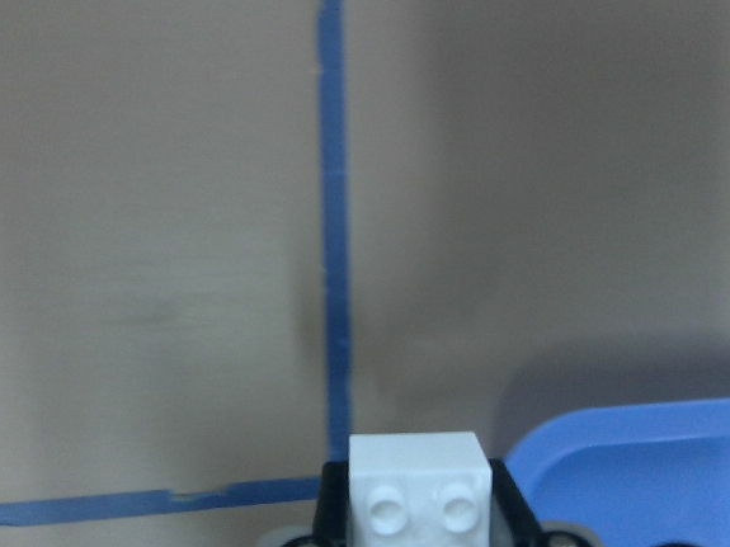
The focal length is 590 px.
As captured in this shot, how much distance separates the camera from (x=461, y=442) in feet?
0.492

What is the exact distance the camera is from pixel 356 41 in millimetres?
220

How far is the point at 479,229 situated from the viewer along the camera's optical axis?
0.230m

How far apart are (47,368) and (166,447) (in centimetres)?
5.4

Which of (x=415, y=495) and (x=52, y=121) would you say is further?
(x=52, y=121)

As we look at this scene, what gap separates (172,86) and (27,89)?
0.052m

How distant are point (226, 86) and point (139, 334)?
99 millimetres

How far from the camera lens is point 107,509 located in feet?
0.760

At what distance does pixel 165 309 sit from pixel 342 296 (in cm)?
6.8

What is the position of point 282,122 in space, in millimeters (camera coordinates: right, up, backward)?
(-31, 56, -221)

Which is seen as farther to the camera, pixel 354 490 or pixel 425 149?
pixel 425 149

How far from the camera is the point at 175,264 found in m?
0.224

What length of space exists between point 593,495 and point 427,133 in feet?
0.531

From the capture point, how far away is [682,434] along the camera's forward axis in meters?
0.208

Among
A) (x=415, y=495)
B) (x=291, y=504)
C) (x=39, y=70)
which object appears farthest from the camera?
(x=291, y=504)

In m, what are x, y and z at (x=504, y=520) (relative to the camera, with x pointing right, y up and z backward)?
(0.030, -0.054, -0.126)

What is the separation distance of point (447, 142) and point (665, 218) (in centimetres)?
9.3

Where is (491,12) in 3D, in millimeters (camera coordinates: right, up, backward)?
(47, 98, -222)

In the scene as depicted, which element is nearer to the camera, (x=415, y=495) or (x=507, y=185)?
(x=415, y=495)

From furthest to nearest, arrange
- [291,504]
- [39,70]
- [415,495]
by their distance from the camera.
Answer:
1. [291,504]
2. [39,70]
3. [415,495]

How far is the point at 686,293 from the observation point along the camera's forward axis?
9.34 inches

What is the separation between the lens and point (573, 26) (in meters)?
0.224

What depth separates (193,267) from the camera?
22.5 cm
